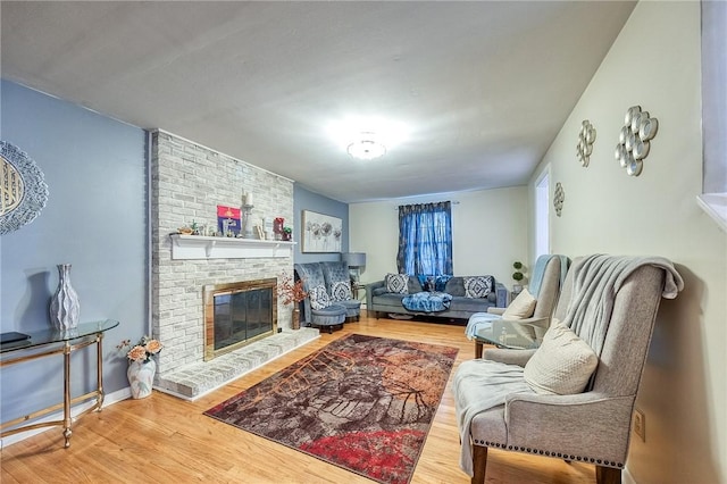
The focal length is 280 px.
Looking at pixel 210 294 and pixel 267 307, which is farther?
pixel 267 307

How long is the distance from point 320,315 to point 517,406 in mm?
3446

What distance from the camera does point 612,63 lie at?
1.56m

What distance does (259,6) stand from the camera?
4.26ft

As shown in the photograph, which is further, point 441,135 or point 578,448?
point 441,135

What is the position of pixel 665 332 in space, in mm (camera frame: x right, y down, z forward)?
(1304, 390, 1208)

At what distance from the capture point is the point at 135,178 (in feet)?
8.39

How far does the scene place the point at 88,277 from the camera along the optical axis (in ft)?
7.31

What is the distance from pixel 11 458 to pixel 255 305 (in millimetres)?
2160

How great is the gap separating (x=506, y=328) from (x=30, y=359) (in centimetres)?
337

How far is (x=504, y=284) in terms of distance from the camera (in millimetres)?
5223

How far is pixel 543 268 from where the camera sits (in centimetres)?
280

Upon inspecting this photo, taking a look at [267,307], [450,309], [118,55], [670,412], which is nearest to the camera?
[670,412]

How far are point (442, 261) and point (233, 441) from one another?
4.56 m

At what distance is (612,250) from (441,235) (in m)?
4.00

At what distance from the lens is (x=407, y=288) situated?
214 inches

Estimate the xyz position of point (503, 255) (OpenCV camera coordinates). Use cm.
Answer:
(264, 25, 525)

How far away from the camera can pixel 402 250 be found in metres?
5.89

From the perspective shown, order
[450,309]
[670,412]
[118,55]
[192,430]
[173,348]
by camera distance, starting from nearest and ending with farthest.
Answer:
[670,412], [118,55], [192,430], [173,348], [450,309]

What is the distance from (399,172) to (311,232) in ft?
6.76

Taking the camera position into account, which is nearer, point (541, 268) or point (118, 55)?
point (118, 55)

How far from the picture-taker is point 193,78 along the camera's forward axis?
1845 mm

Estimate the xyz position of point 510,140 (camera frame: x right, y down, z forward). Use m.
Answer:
(1.54, -1.07, 2.93)
